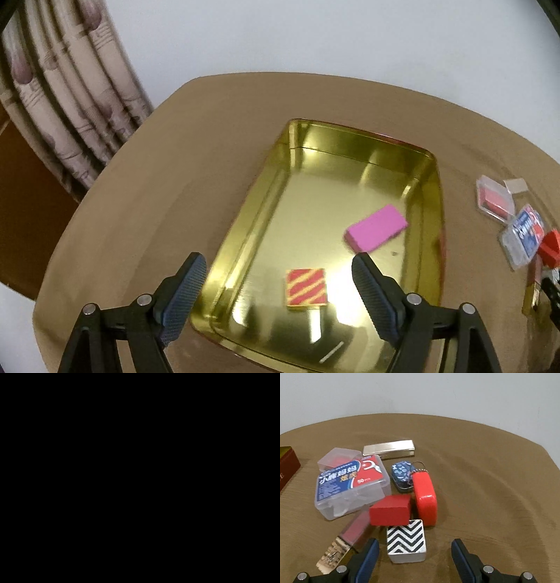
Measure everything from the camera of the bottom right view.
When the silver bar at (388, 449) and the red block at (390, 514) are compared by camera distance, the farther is the silver bar.
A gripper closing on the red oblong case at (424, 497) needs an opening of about 0.7 inches.
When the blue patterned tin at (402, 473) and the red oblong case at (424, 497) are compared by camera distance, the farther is the blue patterned tin.
